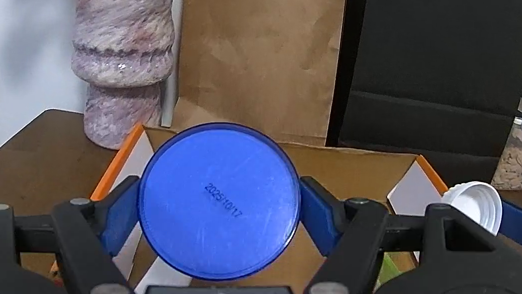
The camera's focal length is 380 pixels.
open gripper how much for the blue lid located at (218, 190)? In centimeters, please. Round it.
Probably around 6 centimeters.

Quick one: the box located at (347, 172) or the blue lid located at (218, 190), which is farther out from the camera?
The box lies farther out.

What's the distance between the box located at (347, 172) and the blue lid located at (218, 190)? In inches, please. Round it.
approx 12 inches

